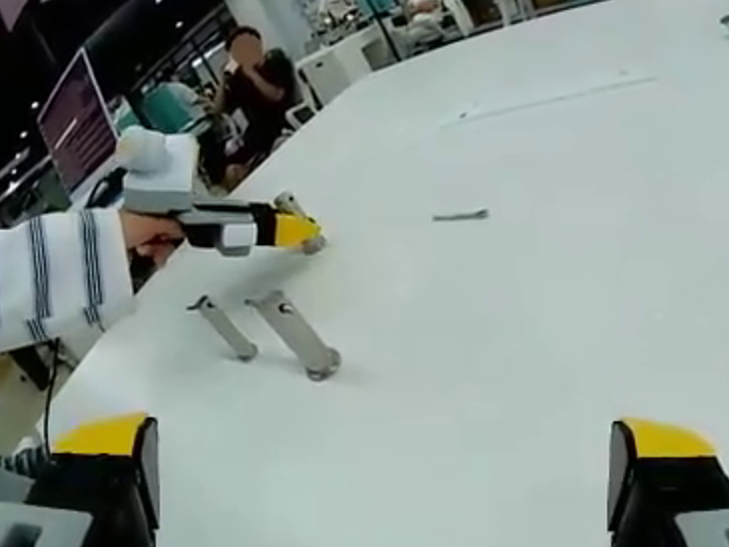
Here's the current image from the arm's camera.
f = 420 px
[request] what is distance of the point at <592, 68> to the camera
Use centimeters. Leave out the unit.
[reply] 45.3
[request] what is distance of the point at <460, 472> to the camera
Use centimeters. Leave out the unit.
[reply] 17.8
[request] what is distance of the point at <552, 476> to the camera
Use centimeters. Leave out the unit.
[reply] 15.4
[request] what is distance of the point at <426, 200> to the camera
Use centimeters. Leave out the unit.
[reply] 39.1
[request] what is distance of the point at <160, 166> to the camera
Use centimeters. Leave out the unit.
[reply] 31.7
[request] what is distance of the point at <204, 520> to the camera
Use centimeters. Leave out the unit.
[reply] 21.7
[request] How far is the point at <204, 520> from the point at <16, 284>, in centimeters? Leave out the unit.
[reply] 24.5
